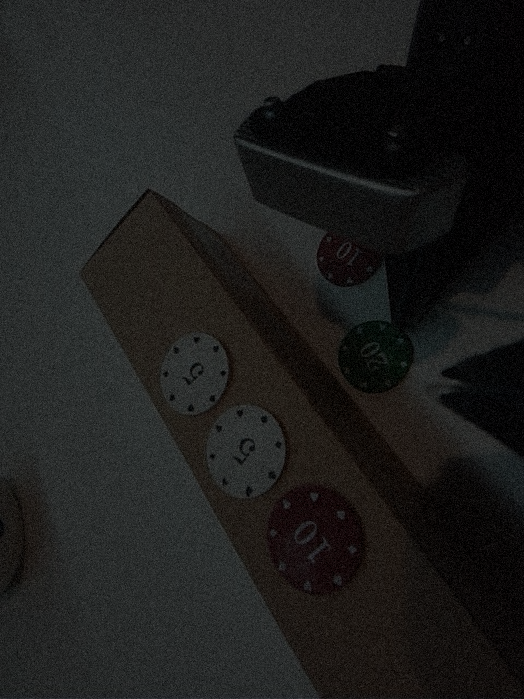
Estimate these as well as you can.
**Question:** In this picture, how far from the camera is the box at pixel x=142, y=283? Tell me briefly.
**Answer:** 258 millimeters from the camera.

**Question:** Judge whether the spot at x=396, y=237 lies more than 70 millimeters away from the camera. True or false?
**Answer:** True.

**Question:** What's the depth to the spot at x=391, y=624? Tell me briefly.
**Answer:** Roughly 173 millimeters from the viewpoint.

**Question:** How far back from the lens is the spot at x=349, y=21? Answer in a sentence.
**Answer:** That's 312 millimeters.

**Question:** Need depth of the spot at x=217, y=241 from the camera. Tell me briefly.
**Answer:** Looks like 303 millimeters.

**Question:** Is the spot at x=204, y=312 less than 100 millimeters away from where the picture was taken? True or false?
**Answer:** False.

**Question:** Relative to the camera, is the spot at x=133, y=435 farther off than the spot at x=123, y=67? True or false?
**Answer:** False.

